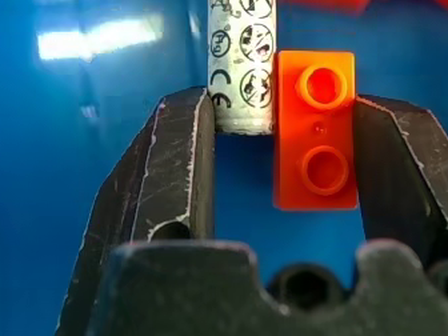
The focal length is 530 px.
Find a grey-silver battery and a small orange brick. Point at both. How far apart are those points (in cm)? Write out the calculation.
Grey-silver battery: pixel (240, 12), depth ≈ 10.7 cm
Small orange brick: pixel (314, 130), depth ≈ 10.7 cm
Offset across the image ≈ 2.8 cm
Depth offset = 10.7 - 10.7 = 0.0 cm
Distance = √(offset across the image² + depth offset²) = √(2.8² + 0.0²) = 2.8 cm
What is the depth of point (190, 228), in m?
0.07
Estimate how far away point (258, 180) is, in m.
0.11
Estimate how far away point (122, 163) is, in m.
0.09
